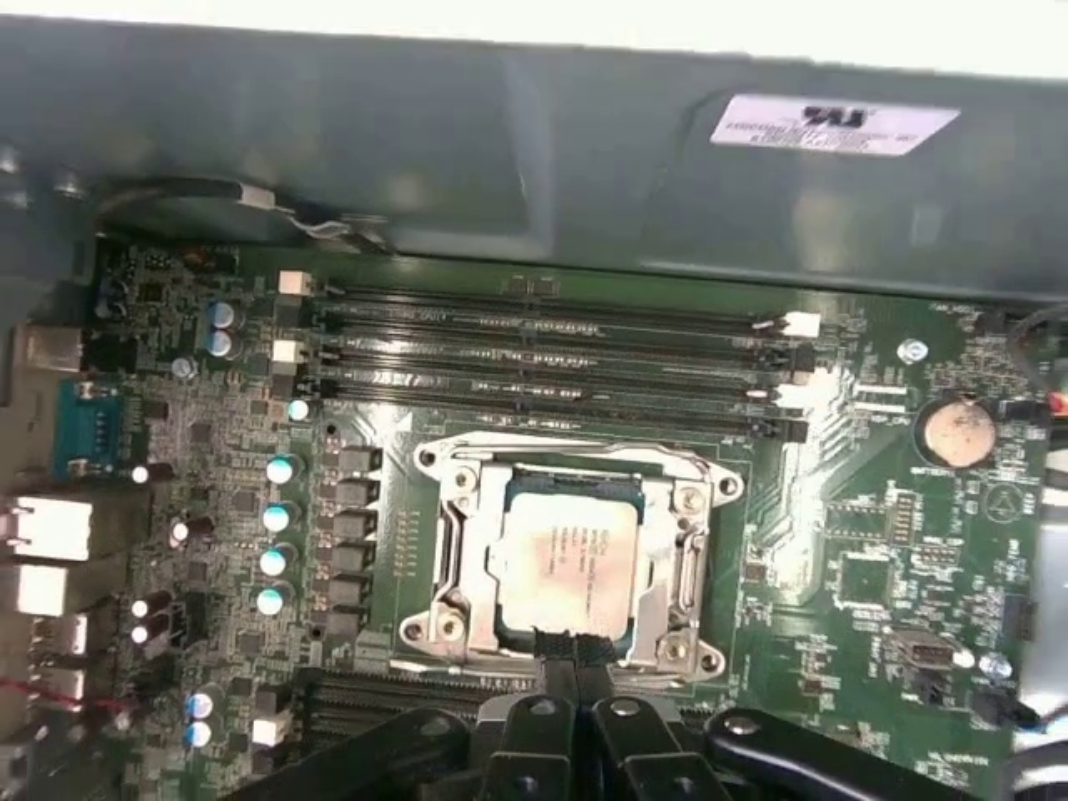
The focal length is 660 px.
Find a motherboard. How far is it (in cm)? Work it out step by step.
Position in the image: (403, 466)
Edge pixels: (143, 521), (1033, 560)
Apparent size = sqrt((1033 - 143)^2 + (560 - 521)^2) = 891 px
True size: about 28.6 cm
Depth = focal length * true size / apparent size = 660 * 28.6 / 891 = 21.2 cm
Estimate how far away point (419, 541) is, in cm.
21.3
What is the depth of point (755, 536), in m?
0.21
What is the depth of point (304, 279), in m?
0.20
